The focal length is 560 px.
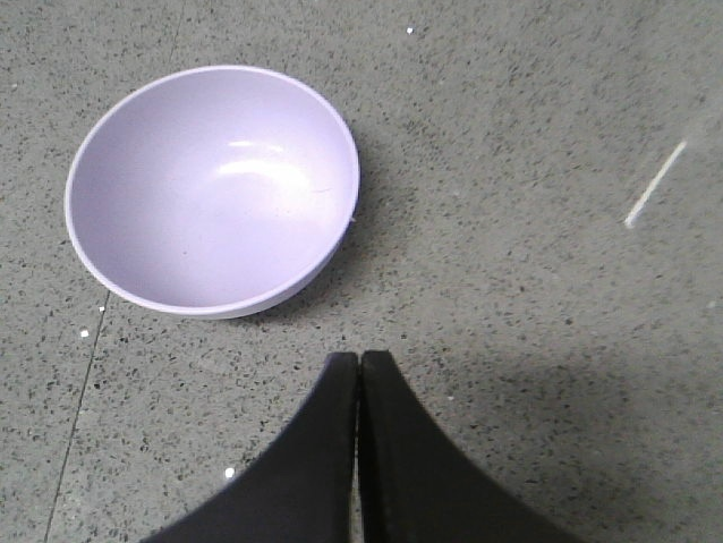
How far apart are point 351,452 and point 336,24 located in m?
0.36

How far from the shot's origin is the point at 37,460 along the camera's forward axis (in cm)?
26.5

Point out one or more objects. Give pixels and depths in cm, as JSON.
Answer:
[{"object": "lavender bowl", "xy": [212, 188], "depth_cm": 31.1}]

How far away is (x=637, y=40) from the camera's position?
37.3 cm

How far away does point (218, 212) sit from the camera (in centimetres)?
30.7

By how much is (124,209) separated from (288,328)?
101 mm

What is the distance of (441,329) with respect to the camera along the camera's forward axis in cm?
28.9

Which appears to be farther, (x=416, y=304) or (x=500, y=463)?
(x=416, y=304)

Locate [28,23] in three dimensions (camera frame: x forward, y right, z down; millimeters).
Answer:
(387, -231, -173)

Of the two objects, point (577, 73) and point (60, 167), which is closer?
point (60, 167)

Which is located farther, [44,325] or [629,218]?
[629,218]

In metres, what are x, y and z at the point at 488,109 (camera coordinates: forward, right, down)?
(0.349, 0.080, -0.101)

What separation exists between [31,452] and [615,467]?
269mm

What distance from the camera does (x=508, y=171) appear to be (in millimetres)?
329

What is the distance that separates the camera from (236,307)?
23.3cm

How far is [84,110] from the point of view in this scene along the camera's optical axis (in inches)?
13.87

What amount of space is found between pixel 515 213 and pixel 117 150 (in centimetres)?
21.4

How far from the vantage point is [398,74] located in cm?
36.3
